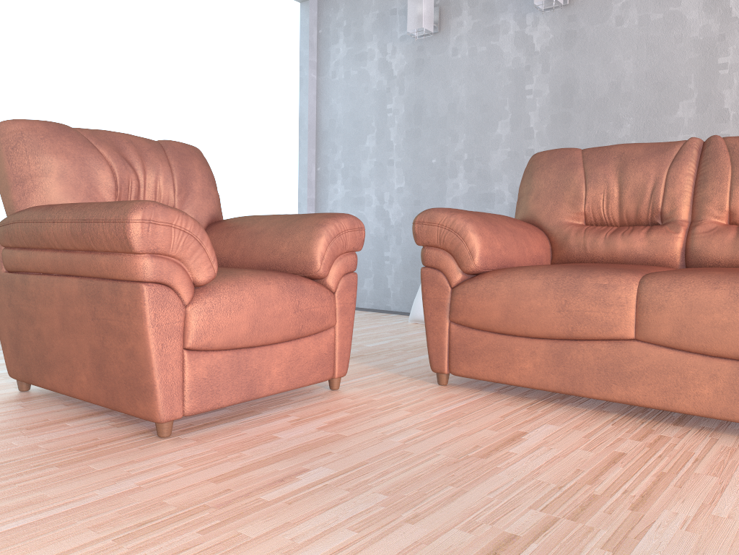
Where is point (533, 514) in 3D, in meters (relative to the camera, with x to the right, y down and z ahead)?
(0.32, 0.47, 1.26)

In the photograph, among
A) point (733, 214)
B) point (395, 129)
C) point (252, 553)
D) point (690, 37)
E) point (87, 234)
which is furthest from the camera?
point (395, 129)

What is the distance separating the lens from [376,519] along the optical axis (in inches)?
48.3

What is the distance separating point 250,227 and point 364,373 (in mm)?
729

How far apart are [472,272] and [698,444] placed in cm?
88

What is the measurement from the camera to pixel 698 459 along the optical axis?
1.60 metres

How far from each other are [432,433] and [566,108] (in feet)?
8.69

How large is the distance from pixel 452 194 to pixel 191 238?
9.22ft

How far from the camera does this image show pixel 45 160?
2.06m

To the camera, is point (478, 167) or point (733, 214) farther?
point (478, 167)

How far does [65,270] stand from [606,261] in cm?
194

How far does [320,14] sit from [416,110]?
122 centimetres

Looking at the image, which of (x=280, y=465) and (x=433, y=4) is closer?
(x=280, y=465)

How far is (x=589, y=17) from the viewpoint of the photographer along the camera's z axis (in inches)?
144

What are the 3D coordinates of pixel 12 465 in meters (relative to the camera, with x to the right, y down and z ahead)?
(-0.83, 0.43, 1.48)

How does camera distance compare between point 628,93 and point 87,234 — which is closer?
point 87,234

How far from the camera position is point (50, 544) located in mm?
1106

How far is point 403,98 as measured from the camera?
4475 millimetres

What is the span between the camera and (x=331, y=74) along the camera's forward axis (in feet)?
16.0

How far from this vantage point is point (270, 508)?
1.27m

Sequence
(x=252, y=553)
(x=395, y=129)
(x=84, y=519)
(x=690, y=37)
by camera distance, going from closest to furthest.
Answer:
(x=252, y=553) < (x=84, y=519) < (x=690, y=37) < (x=395, y=129)

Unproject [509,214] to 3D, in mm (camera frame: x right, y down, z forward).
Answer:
(878, -397, 4023)

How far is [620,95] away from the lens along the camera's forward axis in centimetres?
358
